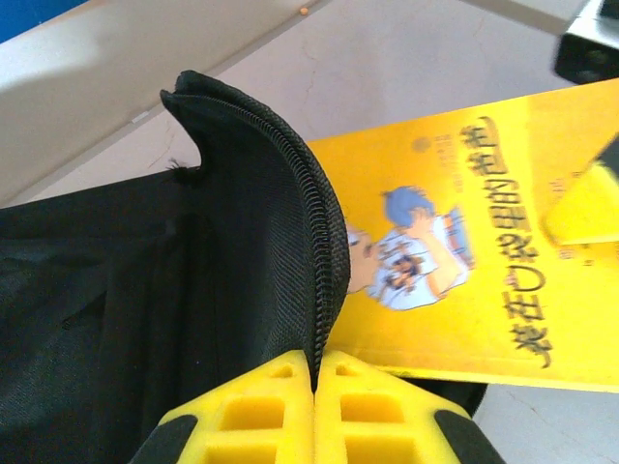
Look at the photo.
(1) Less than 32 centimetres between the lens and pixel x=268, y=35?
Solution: no
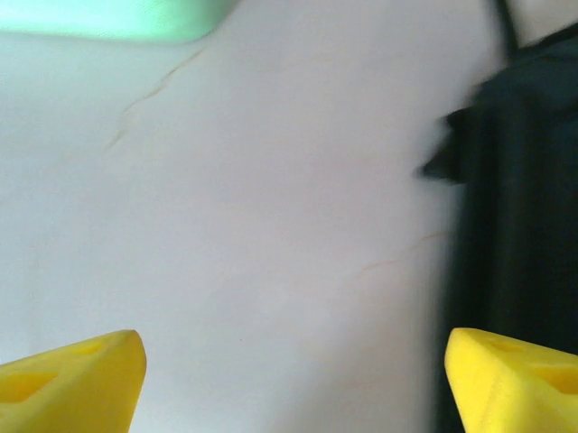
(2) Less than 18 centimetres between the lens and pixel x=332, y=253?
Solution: no
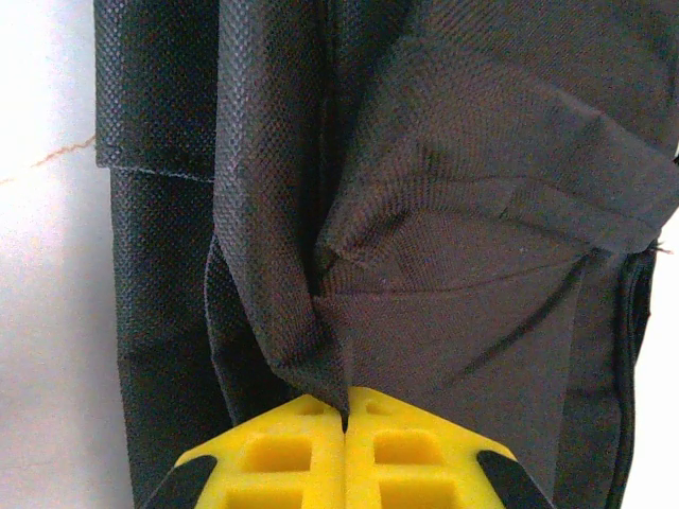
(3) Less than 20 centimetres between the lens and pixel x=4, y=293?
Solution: yes
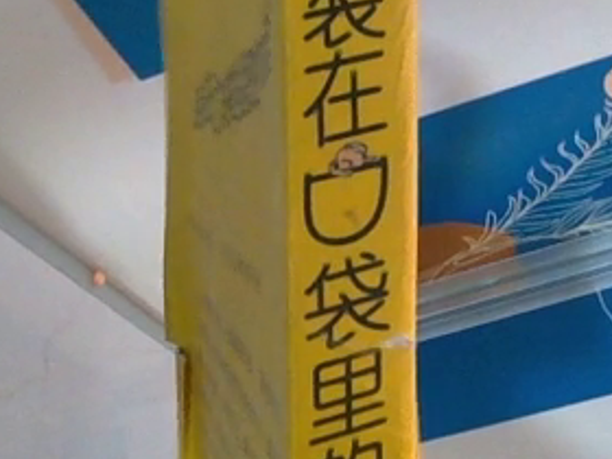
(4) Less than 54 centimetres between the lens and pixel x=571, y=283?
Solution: no
